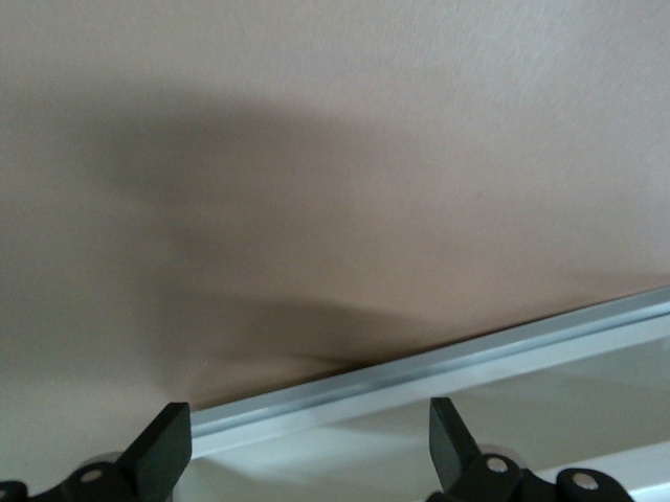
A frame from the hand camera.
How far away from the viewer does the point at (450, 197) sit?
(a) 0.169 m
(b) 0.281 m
(a)

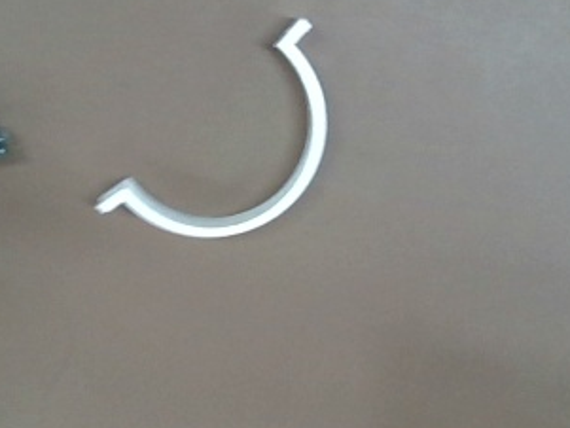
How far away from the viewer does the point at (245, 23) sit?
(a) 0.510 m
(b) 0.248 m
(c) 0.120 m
(a)

